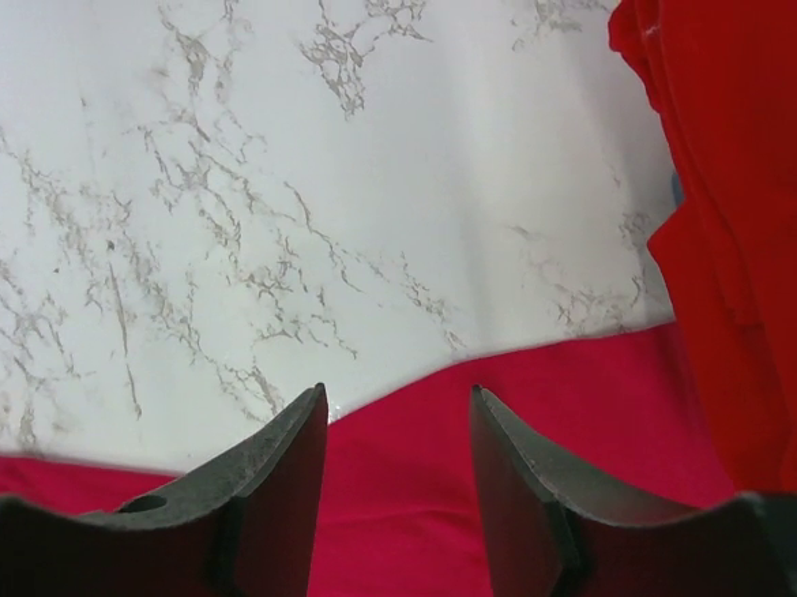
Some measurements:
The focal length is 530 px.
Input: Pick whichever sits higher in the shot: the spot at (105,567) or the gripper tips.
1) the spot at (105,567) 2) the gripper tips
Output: 2)
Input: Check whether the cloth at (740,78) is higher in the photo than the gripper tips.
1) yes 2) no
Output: 1)
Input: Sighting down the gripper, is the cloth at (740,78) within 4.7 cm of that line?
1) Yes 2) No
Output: 2)
